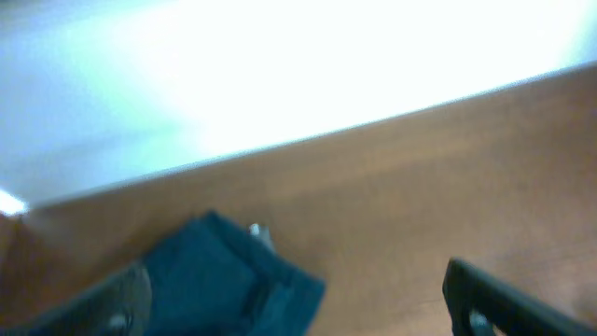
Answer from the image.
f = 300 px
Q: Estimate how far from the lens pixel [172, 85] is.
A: 532 mm
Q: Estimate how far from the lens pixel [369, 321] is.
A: 474 mm
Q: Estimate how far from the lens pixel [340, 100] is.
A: 659 mm
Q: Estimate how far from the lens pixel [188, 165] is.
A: 691 mm
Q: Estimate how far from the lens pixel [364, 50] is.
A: 574 mm
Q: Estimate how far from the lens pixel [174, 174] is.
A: 682 mm
